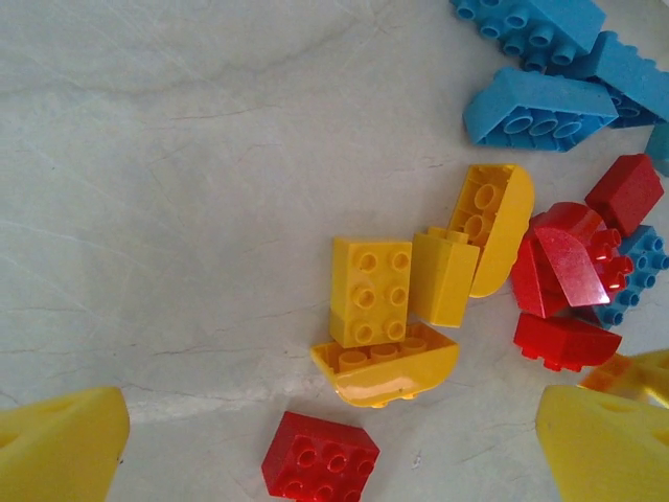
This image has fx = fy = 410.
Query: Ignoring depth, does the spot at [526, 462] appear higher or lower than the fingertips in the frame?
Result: lower
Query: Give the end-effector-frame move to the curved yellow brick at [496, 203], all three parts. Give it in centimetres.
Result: right: 7.7, up: 1.0, forward: 11.2
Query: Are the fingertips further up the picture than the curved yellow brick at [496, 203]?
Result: no
